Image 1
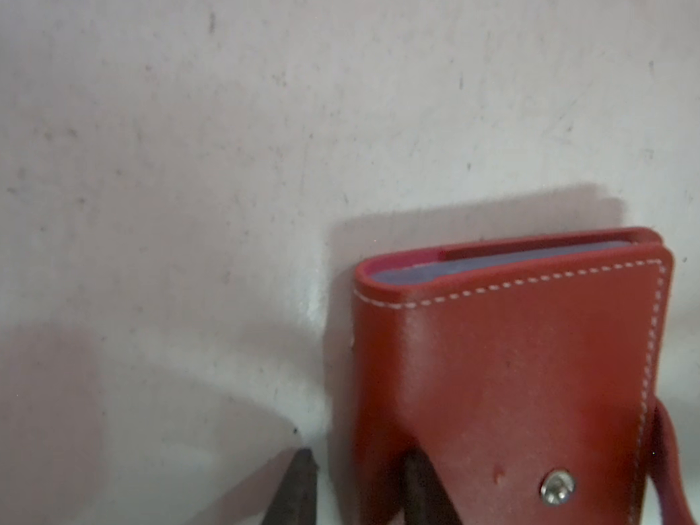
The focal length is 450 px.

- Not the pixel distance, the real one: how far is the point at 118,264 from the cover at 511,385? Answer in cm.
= 7.8
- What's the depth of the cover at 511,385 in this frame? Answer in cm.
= 9.5
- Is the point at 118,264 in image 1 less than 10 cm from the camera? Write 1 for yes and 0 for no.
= 1
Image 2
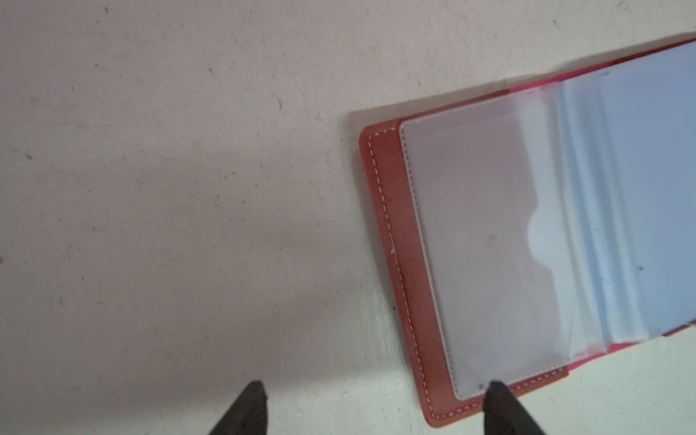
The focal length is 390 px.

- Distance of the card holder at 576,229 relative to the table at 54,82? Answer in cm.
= 18.3
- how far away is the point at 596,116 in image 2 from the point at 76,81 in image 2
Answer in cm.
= 17.6
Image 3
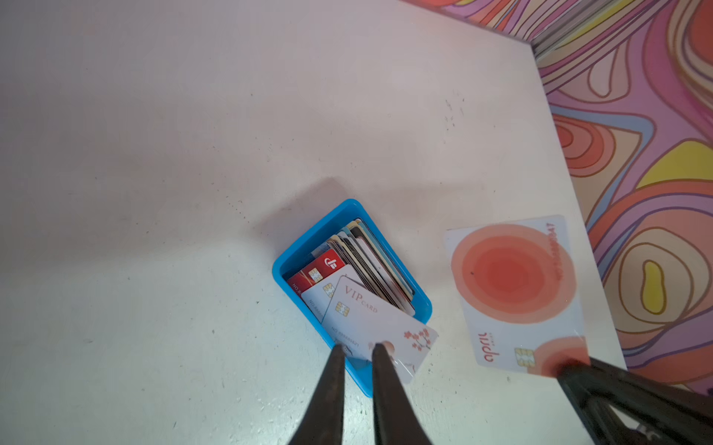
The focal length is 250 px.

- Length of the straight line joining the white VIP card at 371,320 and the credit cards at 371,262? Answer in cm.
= 4.8
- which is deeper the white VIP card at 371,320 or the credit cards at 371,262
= credit cards
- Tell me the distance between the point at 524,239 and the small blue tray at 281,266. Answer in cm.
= 15.7
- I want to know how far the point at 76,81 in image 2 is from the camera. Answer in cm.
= 12.9
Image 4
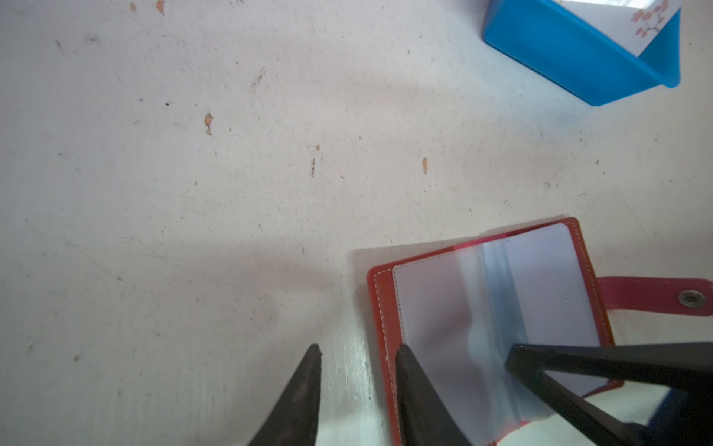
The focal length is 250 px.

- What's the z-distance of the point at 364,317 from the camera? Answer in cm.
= 13.2
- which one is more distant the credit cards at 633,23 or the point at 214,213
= credit cards at 633,23
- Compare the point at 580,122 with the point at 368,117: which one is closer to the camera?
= point at 368,117
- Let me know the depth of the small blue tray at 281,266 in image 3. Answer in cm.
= 18.9
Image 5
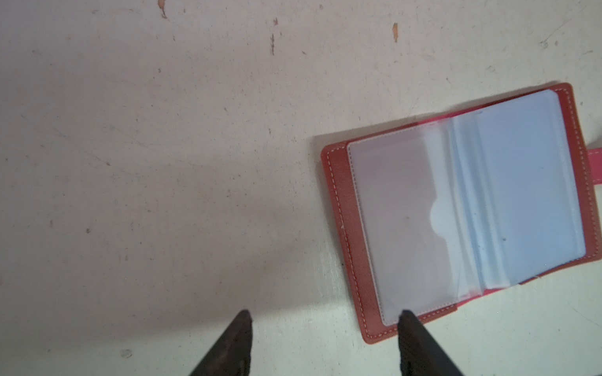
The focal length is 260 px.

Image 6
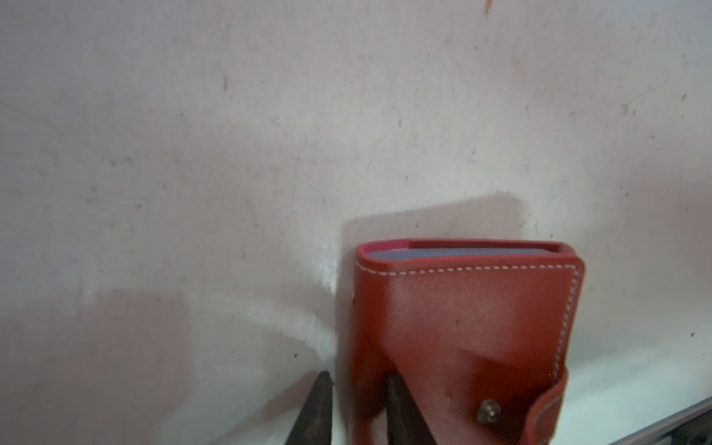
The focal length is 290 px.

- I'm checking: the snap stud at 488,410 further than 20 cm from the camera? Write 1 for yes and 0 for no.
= 0
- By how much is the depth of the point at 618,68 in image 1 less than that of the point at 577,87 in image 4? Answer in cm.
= 8.3
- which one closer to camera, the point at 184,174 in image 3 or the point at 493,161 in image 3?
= point at 184,174 in image 3
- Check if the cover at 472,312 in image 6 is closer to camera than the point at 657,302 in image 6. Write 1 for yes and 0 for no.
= 1
